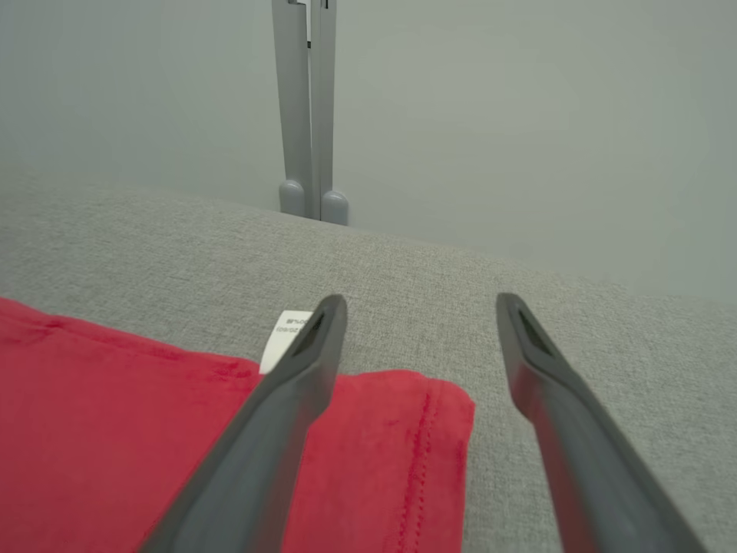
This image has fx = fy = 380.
[request] Distance of the grey post located at (302, 108) from camera < 1000 mm?
[A] Yes
[B] No
[reply] [A] Yes
[request] Could you estimate how far the surface at (343, 495) is from the camera?
[A] 28 mm
[B] 60 mm
[C] 267 mm
[D] 126 mm
[reply] [D] 126 mm
[request] What is the depth value of the surface at (718, 104)?
[A] 247 mm
[B] 377 mm
[reply] [B] 377 mm
[request] Give me the range from the camera to the surface at (504, 58).
[A] 414 mm
[B] 777 mm
[reply] [A] 414 mm
